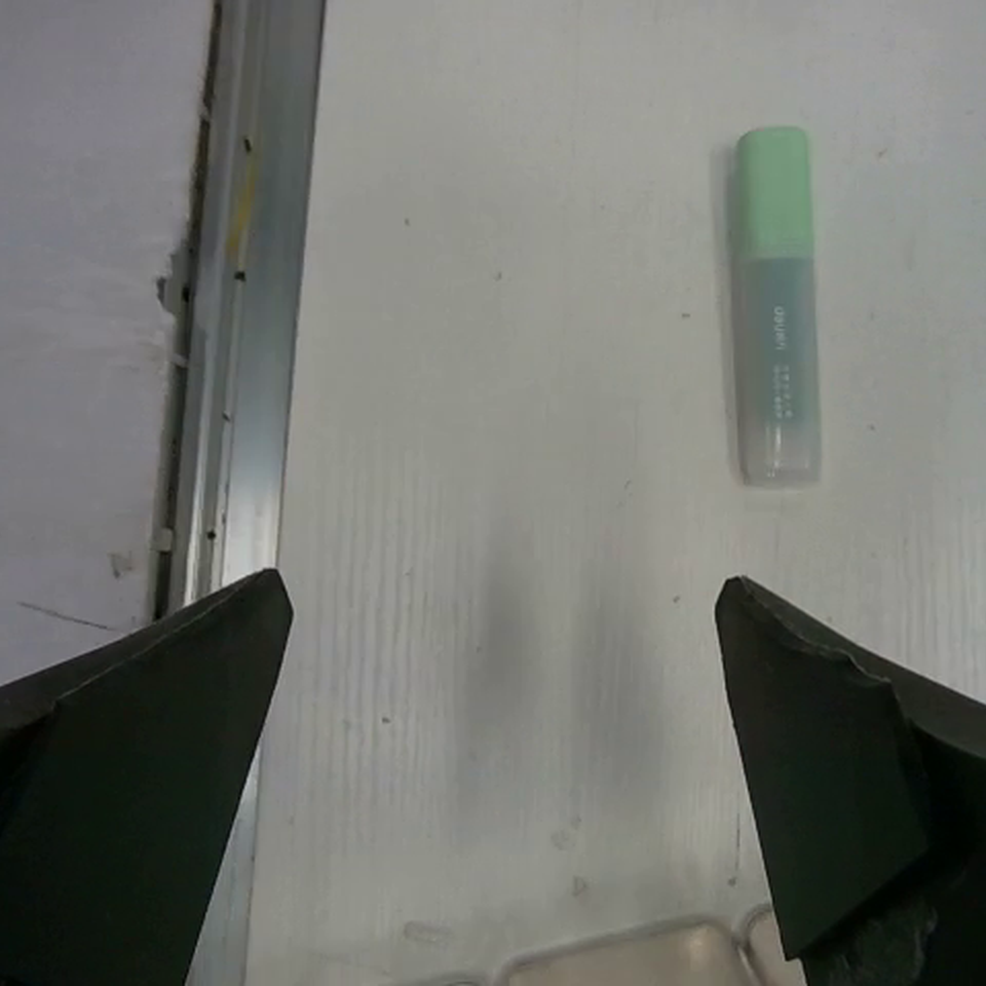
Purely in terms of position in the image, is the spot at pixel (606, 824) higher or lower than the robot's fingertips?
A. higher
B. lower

B.

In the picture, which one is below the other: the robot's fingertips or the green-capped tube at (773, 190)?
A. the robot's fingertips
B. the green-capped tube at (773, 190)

A.

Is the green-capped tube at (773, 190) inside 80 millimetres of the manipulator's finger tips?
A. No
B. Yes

A.

